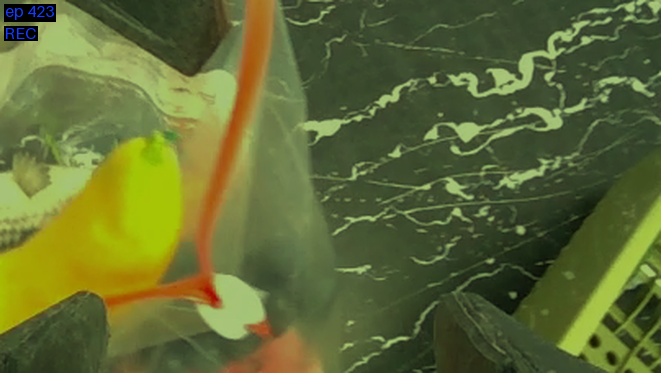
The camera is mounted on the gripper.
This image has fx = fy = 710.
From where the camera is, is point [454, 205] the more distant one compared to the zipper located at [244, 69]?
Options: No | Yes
Yes
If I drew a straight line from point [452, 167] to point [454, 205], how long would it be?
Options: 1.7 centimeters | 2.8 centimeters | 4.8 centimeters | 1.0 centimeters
2.8 centimeters
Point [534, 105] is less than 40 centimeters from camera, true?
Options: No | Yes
No
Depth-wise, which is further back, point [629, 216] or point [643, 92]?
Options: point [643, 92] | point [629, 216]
point [643, 92]
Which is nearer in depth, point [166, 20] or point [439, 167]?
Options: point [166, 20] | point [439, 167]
point [166, 20]
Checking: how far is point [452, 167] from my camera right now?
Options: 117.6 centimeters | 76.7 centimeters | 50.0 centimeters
50.0 centimeters
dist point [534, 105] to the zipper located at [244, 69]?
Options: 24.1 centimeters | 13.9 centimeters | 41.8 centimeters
41.8 centimeters
